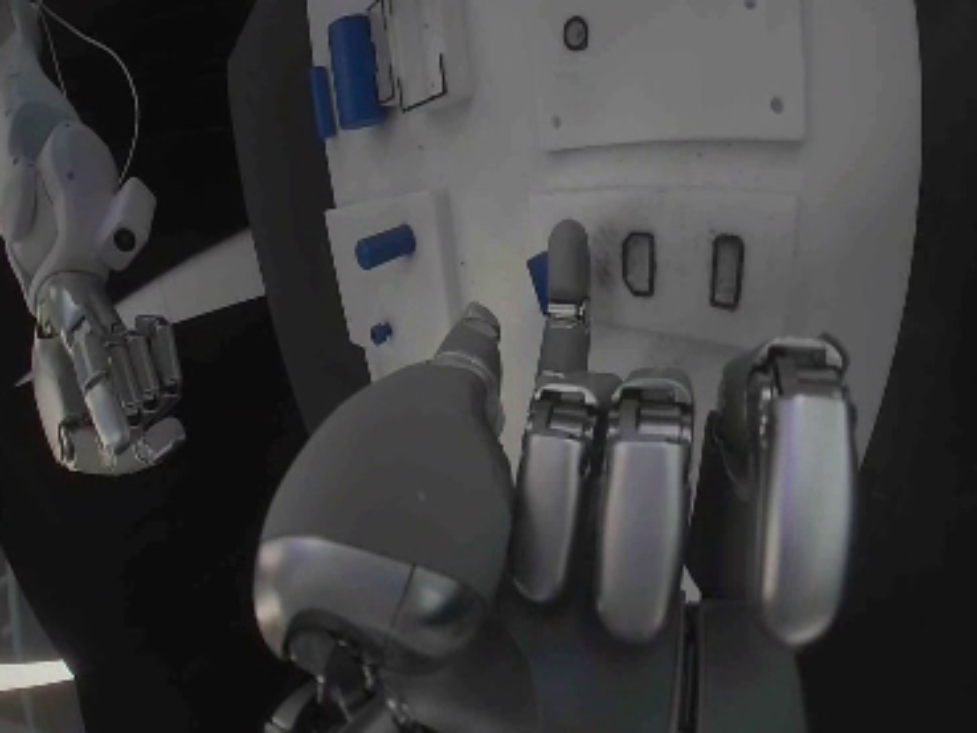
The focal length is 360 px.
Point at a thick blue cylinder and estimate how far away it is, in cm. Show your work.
Pixel: (350, 38)
Endpoints: (348, 18), (363, 125)
Size in pixels = sqrt((363 - 348)^2 + (125 - 18)^2) = 108 px
Actual size ≈ 6.0 cm
Depth = focal length * actual size / size in pixels = 360 * 6.0 / 108 = 20.0 cm
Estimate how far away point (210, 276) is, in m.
1.33
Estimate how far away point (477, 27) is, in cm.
16.5
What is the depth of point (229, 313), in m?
1.38
